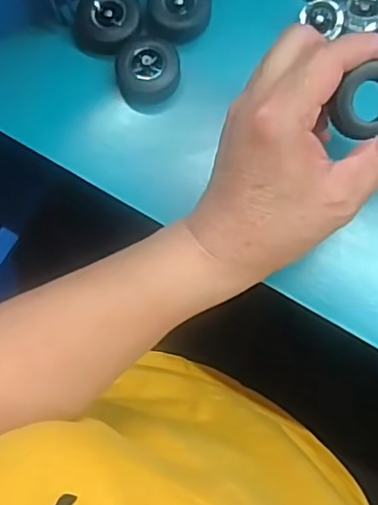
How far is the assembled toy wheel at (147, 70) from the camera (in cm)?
34.9
